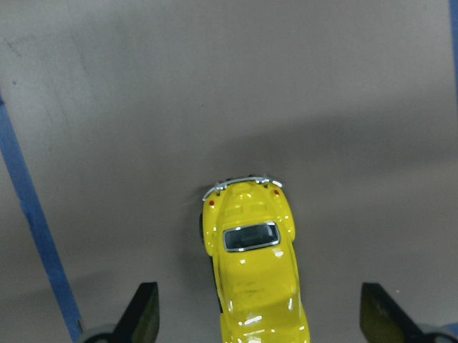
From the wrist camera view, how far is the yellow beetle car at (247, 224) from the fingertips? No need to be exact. About 0.03 m.
